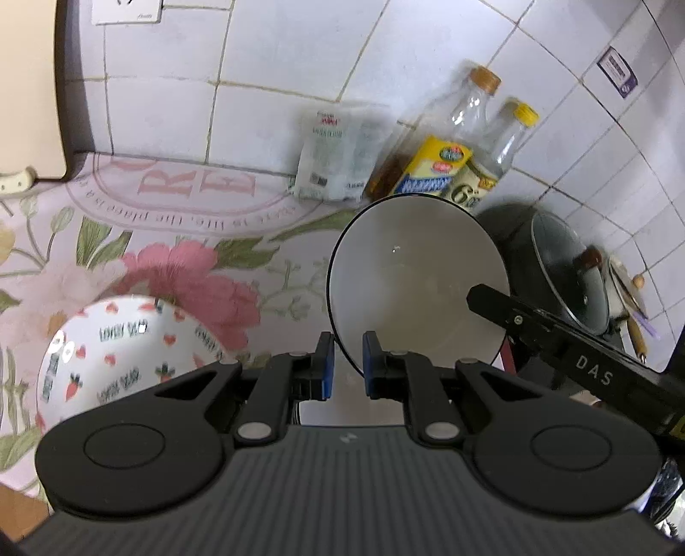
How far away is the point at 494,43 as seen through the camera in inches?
11.40

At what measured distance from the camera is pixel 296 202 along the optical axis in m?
0.432

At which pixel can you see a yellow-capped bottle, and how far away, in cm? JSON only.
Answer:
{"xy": [492, 167], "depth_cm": 40.9}

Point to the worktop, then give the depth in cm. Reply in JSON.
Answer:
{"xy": [180, 205], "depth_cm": 36.1}

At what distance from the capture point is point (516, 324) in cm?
16.8

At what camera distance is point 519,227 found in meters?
0.511

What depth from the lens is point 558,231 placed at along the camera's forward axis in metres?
0.491

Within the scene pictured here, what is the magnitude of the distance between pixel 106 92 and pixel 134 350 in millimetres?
315

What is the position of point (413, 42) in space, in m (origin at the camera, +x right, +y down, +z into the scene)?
(0.077, -0.251, 0.294)

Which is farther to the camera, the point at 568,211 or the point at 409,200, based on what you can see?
the point at 568,211

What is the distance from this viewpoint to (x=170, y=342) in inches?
10.09

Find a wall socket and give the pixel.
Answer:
[126,10]

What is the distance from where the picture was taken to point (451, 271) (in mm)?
200

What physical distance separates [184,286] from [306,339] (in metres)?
0.146

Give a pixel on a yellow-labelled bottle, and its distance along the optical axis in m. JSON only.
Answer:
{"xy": [445, 167], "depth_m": 0.394}

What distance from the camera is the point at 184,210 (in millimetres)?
360

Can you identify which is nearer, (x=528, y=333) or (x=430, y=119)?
(x=528, y=333)

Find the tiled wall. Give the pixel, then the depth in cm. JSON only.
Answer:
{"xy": [278, 51], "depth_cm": 29.1}

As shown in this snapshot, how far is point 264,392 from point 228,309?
0.887 ft

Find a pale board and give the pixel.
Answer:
[30, 99]

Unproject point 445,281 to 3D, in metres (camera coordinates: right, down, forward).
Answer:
(0.065, 0.012, 0.201)

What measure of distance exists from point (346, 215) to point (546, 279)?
0.316m

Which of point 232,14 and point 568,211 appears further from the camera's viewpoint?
point 568,211
